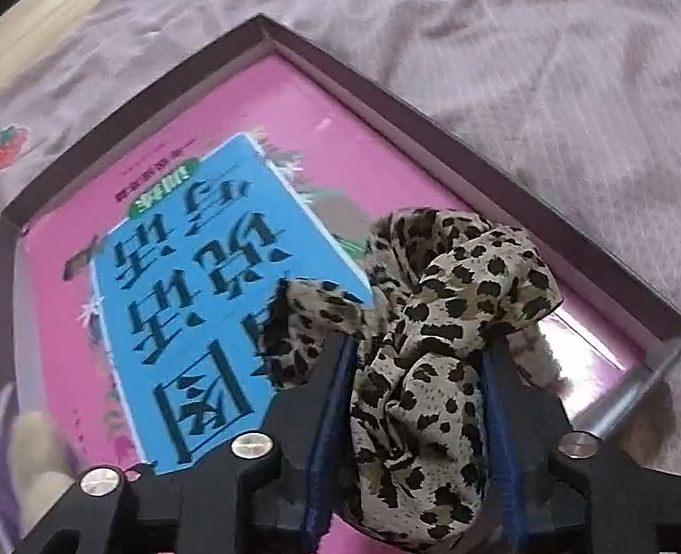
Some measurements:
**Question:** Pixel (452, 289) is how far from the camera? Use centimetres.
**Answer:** 11.8 centimetres

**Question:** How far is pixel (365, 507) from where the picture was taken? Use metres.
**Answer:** 0.100 metres

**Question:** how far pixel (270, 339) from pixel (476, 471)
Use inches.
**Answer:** 2.5 inches

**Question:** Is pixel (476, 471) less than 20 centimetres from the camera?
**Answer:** Yes

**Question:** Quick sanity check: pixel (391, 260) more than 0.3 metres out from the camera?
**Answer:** No

